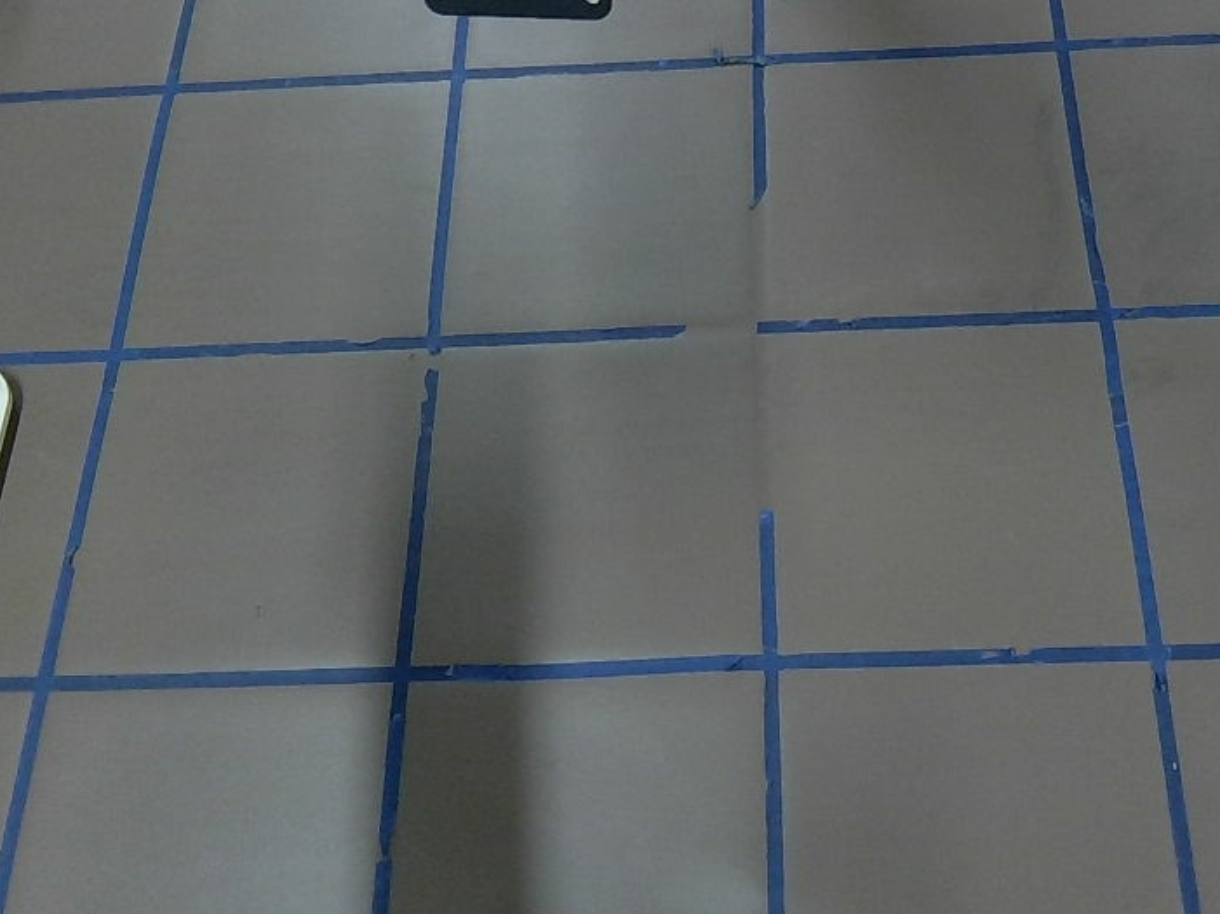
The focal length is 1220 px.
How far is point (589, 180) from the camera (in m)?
0.94
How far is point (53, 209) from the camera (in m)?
0.96
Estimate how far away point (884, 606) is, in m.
0.80
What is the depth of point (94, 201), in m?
0.96
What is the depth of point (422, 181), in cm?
95.0
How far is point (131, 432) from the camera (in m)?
0.87
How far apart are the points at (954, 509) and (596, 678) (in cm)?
26.3
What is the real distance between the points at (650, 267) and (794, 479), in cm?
19.7
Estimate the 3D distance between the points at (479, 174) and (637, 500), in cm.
29.7
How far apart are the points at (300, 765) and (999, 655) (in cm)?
45.1
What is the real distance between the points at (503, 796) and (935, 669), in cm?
28.4
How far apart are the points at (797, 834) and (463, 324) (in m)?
0.42
